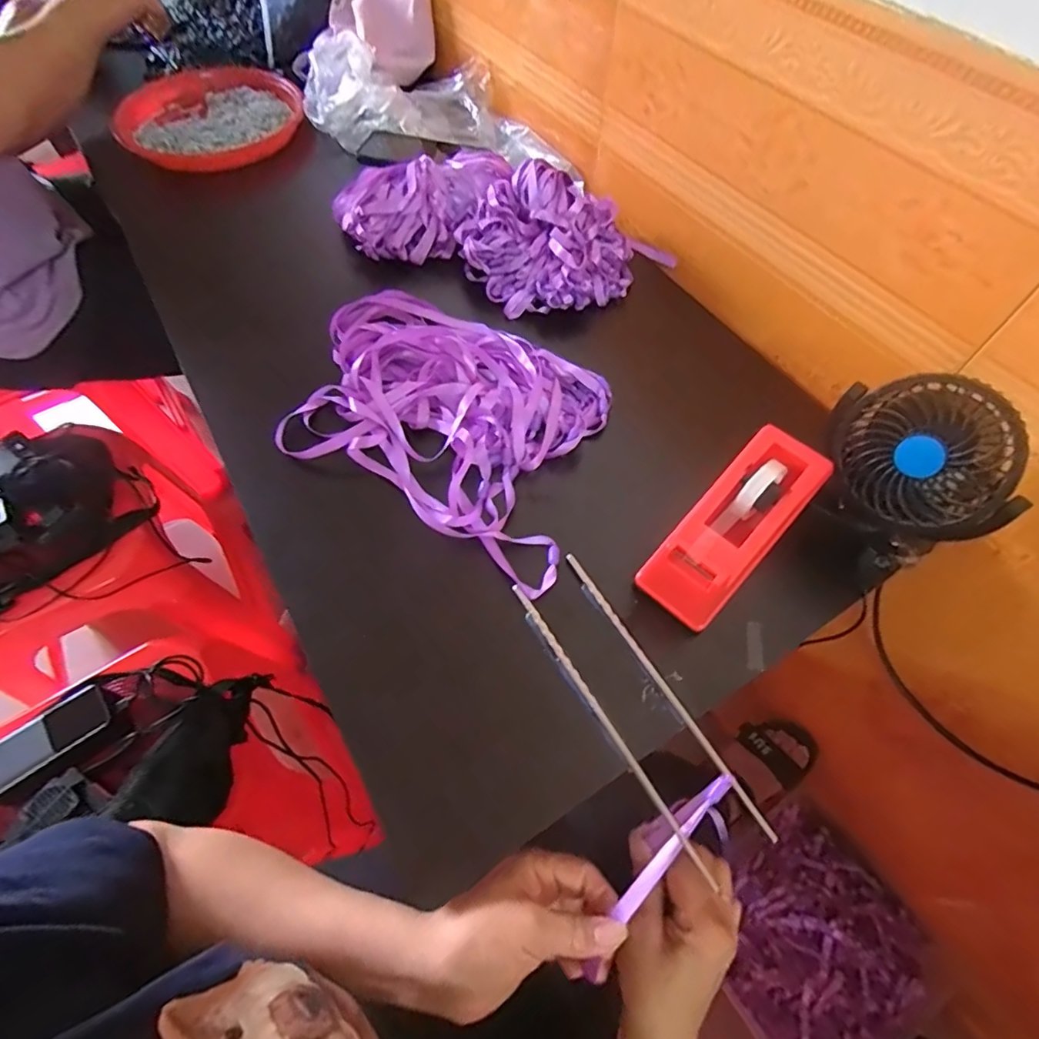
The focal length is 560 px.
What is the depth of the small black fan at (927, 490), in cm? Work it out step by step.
Endpoints: (912, 375), (910, 562)
Real span: about 13.4 cm
Span in the image = sqrt((912 - 910)^2 + (562 - 375)^2) = 187 px
Distance = focal length * real span / span in the image = 560 * 13.4 / 187 = 40.1 cm
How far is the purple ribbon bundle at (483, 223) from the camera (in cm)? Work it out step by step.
Endpoints: (362, 170), (629, 287)
Real span: about 31.5 cm
Span in the image = sqrt((629 - 362)^2 + (287 - 170)^2) = 292 px
Distance = focal length * real span / span in the image = 560 * 31.5 / 292 = 60.4 cm
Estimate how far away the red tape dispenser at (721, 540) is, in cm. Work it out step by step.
Endpoints: (802, 443), (665, 611)
Real span: about 15.6 cm
Span in the image = sqrt((802 - 665)^2 + (611 - 443)^2) = 217 px
Distance = focal length * real span / span in the image = 560 * 15.6 / 217 = 40.3 cm
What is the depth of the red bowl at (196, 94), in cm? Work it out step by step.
Endpoints: (111, 131), (303, 109)
Real span: about 26.3 cm
Span in the image = sqrt((303 - 111)^2 + (131 - 109)^2) = 193 px
Distance = focal length * real span / span in the image = 560 * 26.3 / 193 = 76.3 cm
